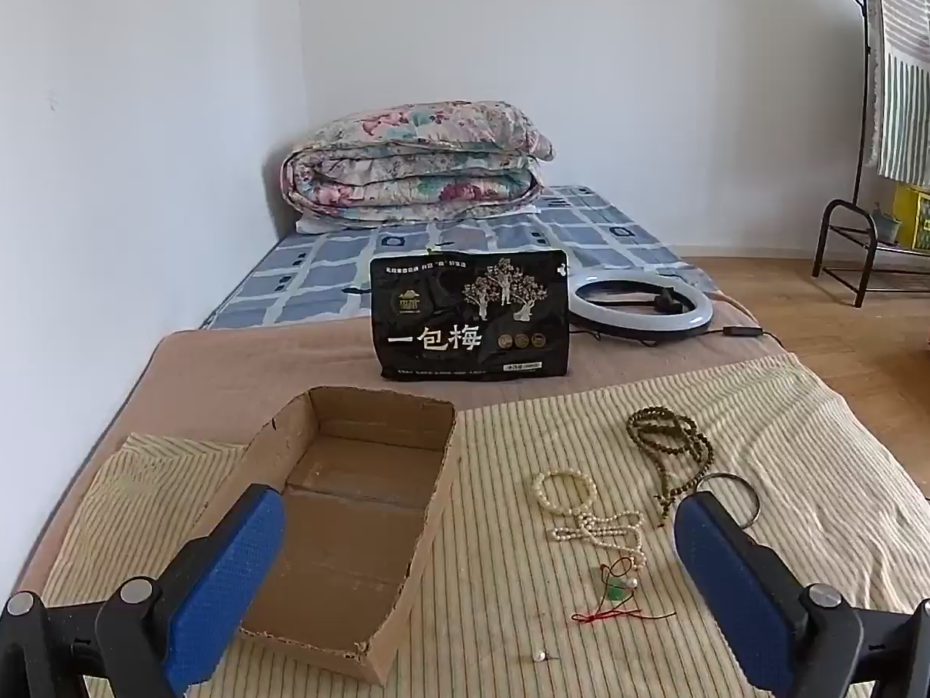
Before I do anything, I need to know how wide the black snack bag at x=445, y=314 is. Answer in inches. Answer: 5.9
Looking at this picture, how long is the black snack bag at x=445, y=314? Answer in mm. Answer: 234
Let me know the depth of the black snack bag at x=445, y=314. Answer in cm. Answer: 56.4
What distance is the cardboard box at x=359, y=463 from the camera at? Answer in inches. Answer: 17.8
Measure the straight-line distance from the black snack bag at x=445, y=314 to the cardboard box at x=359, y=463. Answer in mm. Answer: 208
